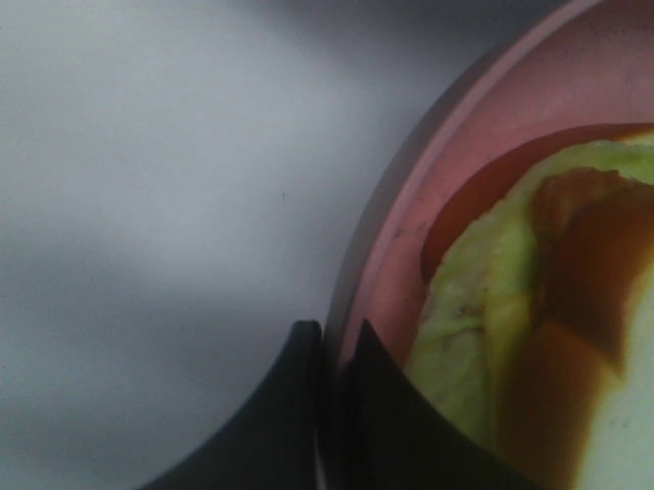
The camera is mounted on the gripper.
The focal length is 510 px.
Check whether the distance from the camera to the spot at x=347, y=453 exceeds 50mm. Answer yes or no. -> Yes
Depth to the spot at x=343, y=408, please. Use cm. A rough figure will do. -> About 10cm
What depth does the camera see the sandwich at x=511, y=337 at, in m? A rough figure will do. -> About 0.11m
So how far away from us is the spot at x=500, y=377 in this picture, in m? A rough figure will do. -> About 0.11m
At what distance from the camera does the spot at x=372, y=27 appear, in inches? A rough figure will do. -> About 9in
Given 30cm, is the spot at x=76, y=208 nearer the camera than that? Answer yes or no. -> Yes
